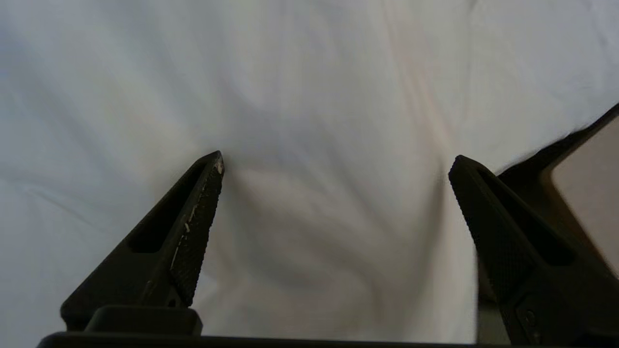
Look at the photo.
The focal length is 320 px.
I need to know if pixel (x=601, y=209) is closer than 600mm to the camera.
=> yes
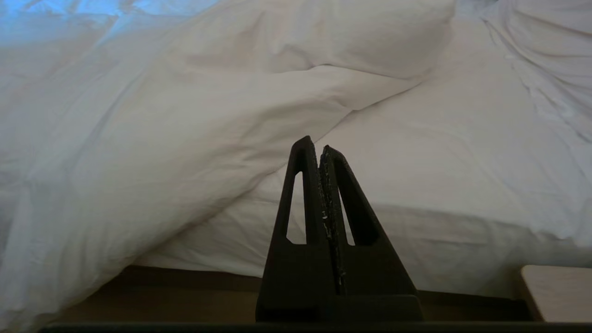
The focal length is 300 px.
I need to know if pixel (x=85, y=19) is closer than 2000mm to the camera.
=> yes
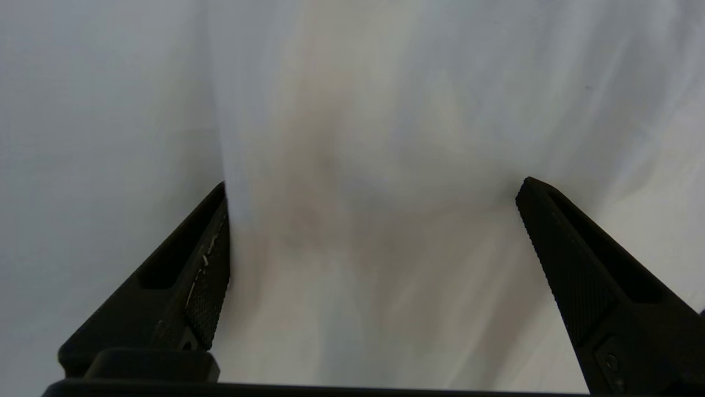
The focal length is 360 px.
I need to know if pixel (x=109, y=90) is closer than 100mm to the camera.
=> no
